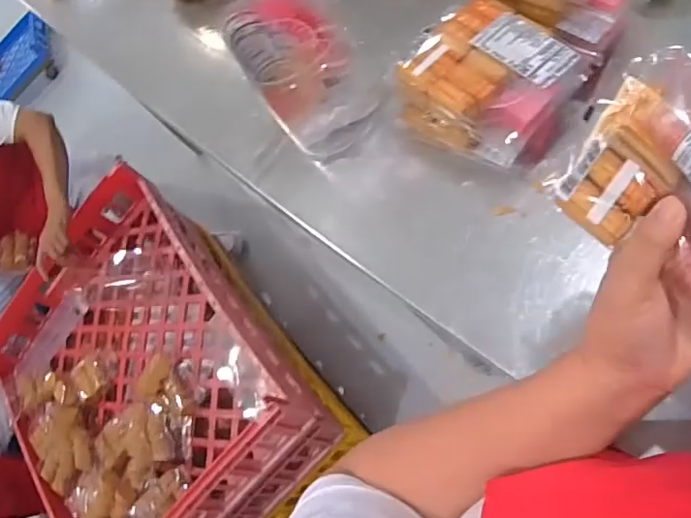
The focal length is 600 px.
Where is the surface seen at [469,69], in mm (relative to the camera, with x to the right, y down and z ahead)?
(90, -149, 442)

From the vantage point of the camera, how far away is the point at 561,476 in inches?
11.18

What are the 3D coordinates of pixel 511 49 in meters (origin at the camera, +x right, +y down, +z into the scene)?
(0.122, -0.166, 0.433)

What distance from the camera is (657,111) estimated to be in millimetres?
239

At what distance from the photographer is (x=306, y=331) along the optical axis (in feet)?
5.401

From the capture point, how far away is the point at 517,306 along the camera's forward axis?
1.496 ft

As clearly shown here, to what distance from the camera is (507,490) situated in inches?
10.86

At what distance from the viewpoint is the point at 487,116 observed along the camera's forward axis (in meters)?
0.462

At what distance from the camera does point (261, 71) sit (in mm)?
519

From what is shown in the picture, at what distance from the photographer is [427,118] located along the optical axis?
0.498m

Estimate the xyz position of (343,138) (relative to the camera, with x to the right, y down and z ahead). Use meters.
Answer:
(-0.005, -0.117, 0.581)

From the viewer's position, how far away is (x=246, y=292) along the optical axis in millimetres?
1465
